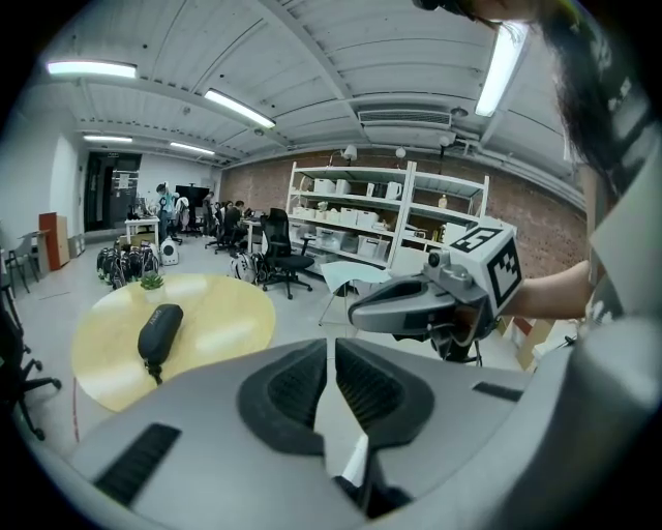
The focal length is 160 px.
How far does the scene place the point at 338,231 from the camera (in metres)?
2.25

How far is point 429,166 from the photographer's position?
6.702ft

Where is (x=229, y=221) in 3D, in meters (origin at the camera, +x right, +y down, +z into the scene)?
(-2.177, -0.919, 2.894)

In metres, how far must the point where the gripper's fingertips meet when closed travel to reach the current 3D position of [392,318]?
0.06

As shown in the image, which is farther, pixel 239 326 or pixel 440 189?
pixel 440 189

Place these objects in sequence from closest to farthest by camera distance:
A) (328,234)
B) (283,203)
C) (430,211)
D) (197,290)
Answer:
(197,290), (430,211), (328,234), (283,203)

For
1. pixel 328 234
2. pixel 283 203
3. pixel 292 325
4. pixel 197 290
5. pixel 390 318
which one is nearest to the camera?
pixel 390 318

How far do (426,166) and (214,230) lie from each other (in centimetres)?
442.6

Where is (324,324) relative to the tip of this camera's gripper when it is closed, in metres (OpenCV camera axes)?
(-0.090, 0.562, 1.426)

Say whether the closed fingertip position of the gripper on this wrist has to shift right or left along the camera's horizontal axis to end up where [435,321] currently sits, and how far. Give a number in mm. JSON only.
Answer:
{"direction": "right", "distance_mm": 91}

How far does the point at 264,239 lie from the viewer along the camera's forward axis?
3174 mm

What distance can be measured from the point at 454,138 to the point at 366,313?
8.760 feet

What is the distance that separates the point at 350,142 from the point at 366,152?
0.39m

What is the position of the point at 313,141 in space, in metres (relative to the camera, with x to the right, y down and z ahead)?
(-0.401, -2.697, 2.891)

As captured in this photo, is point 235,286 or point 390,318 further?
point 235,286

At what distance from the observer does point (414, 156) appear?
2.12 metres

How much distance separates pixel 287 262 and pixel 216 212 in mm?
2568

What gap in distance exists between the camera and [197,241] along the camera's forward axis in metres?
3.49

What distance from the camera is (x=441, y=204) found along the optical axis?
1.67 meters

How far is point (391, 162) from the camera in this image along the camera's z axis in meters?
2.30

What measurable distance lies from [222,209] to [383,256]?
3.31m

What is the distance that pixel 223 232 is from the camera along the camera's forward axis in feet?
9.36

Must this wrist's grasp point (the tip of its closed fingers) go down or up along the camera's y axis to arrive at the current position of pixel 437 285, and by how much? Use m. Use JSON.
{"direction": "up", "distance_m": 0.030}

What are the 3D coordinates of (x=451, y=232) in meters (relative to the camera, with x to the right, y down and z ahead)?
(1.476, -0.398, 1.644)

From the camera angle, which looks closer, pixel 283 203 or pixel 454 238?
pixel 454 238

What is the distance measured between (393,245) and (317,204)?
68.52 inches

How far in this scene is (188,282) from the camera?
46.4 centimetres
